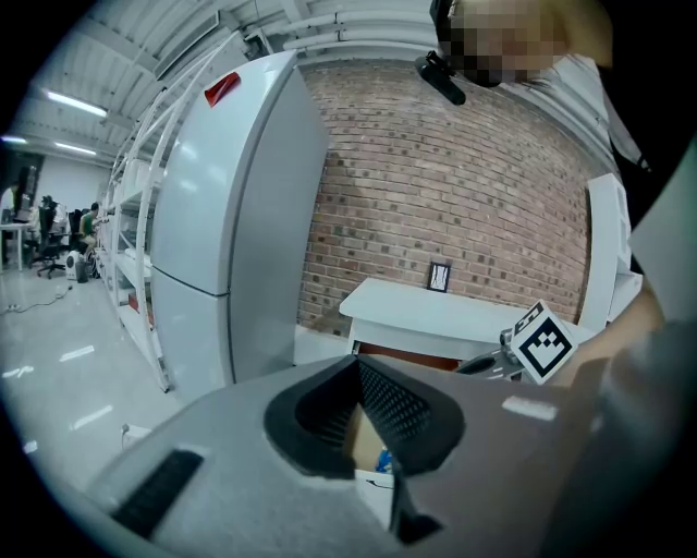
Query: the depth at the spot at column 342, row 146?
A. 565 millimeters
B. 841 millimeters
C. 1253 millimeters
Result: B.
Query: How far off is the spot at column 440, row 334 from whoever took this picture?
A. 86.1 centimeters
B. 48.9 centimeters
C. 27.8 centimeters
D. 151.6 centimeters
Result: C.
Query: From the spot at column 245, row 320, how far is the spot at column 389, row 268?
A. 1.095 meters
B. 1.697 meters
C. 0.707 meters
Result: C.
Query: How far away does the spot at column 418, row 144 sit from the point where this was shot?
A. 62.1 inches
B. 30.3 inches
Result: B.
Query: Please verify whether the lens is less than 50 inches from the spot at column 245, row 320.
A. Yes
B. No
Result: A.
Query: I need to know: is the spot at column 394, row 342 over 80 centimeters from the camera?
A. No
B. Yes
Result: A.
